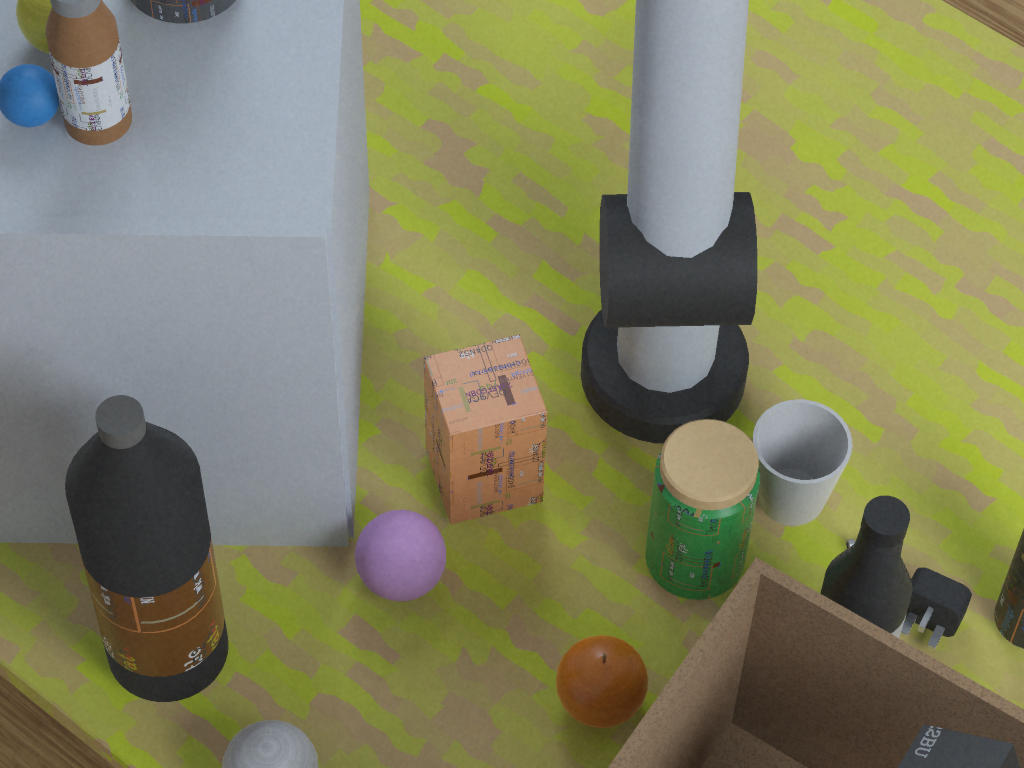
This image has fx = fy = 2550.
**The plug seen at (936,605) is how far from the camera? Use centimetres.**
About 183 centimetres

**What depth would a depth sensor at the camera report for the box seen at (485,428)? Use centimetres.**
About 181 centimetres

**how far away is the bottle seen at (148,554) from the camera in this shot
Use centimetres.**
About 165 centimetres

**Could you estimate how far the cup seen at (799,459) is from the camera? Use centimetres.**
About 193 centimetres

